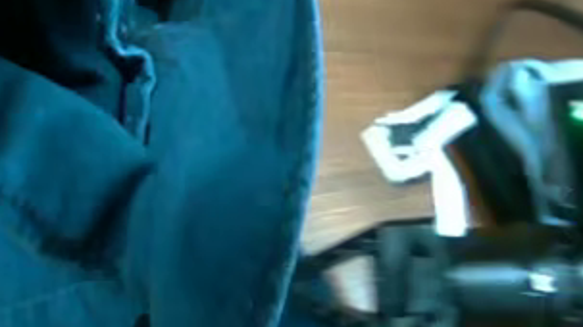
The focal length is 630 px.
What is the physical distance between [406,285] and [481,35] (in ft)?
1.480

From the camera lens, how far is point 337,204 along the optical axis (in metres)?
0.458

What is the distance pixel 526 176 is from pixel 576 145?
240mm

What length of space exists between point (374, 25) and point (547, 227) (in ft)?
1.041

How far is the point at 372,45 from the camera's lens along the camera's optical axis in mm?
581

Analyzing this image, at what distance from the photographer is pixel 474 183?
0.558m

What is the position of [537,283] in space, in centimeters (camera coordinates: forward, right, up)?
(31.6, 11.2, -5.5)

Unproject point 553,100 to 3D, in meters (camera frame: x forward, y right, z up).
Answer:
(0.321, 0.123, 0.031)

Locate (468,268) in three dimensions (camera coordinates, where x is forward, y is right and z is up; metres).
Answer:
(0.323, 0.084, -0.050)

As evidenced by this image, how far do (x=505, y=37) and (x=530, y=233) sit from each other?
1.496ft

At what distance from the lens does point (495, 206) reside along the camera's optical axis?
0.548 meters

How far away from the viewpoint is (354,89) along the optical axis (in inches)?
21.08

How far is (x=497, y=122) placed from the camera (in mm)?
557

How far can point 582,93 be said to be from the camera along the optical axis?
31.2cm

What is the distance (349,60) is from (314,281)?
0.245 meters

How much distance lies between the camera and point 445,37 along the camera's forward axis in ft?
2.164

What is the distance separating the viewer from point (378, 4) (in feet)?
2.047
